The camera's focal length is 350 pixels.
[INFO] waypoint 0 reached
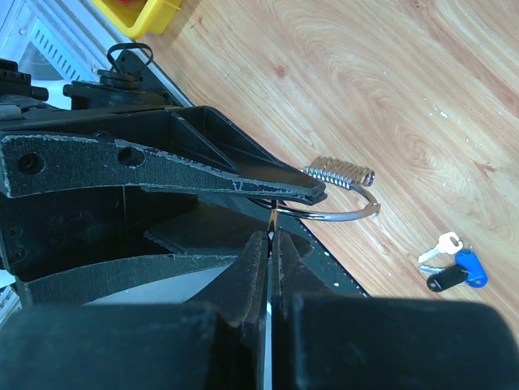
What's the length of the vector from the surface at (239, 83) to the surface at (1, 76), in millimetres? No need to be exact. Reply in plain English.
approx 282 mm
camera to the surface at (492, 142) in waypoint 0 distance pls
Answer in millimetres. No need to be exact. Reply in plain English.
368 mm.
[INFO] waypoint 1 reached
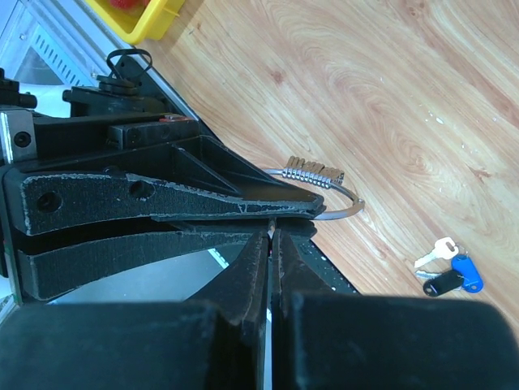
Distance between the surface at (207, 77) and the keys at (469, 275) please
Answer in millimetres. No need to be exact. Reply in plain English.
They're about 412 mm apart.
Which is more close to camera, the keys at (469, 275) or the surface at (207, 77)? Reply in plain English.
The keys at (469, 275) is closer to the camera.
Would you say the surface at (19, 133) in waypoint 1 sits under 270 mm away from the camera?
Yep
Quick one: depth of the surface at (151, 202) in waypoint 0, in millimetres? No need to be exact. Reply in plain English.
Close to 173 mm.
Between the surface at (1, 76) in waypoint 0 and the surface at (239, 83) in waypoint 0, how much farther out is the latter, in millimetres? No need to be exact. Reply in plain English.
My estimate is 237 mm.
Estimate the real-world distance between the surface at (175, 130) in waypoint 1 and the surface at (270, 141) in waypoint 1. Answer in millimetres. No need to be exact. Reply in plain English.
It's about 286 mm.
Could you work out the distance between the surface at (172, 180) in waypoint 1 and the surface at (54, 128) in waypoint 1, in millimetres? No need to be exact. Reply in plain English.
Just about 56 mm.
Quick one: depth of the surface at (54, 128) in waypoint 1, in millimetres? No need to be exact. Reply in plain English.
I'd estimate 143 mm.
